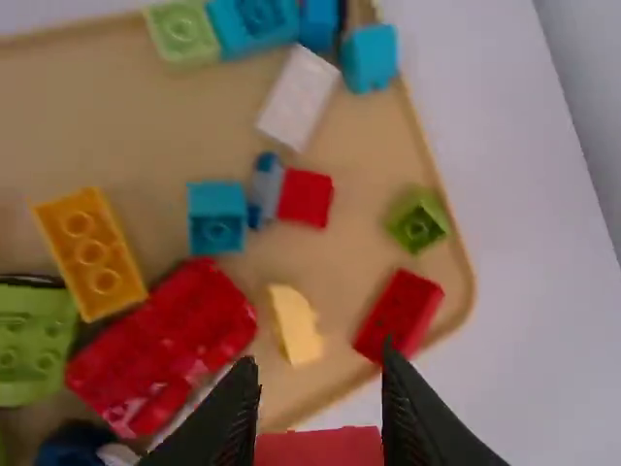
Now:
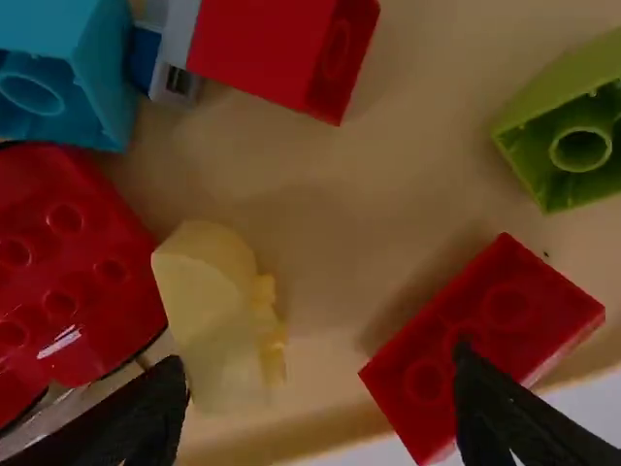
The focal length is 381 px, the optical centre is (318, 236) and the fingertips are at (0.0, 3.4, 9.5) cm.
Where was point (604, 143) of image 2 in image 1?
[423, 228]
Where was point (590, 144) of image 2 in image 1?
[419, 228]
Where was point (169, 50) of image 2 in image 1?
[265, 212]
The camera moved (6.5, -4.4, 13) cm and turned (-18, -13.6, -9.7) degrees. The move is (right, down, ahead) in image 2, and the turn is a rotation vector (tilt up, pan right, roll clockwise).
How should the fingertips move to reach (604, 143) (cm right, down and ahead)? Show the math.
In image 1: (423, 228)
Lens distortion: small
Corrected for the turn = (423, 228) rotated by (18, 13.6, 9.7) degrees = (550, 126)
Disparity in x = 550 - 604 = -54 px
Pixels from centre = 550 - 318 = 232 px
Depth = (focal length × move right - pixels from centre × move ahead) / disparity = (381 × 6.5 - 232 × 13) / (-54) = (2476.5 - 3016) / (-54) = -539.5 / (-54) = 10.0 cm
Right of the camera = (x - centre x) × depth / focal length = (604 - 318) × 10.0 / 381 = 7.5 cm
Down from the camera = (y - centre y) × depth / focal length = (143 - 236) × 10.0 / 381 = -2.4 cm
Offset = (right, down, depth) - fingertips = (7.5, -2.4, 10.0) - (0.0, 3.4, 9.5) = (7.5, -5.8, 0.5) cm
If I closed now, would that point be between the fingertips? no
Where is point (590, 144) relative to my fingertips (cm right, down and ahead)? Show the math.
In image 1: (419, 228)
Lens distortion: small
Corrected for the turn = (419, 228) rotated by (18, 13.6, 9.7) degrees = (545, 125)
Disparity in x = 545 - 590 = -45 px
Pixels from centre = 545 - 318 = 227 px
Depth = (focal length × move right - pixels from centre × move ahead) / disparity = (381 × 6.5 - 227 × 13) / (-45) = (2476.5 - 2951) / (-45) = -474.5 / (-45) = 10.5 cm
Right of the camera = (x - centre x) × depth / focal length = (590 - 318) × 10.5 / 381 = 7.5 cm
Down from the camera = (y - centre y) × depth / focal length = (144 - 236) × 10.5 / 381 = -2.5 cm
Offset = (right, down, depth) - fingertips = (7.5, -2.5, 10.5) - (0.0, 3.4, 9.5) = (7.5, -5.9, 1.0) cm
If I closed now, would that point be between the fingertips? no
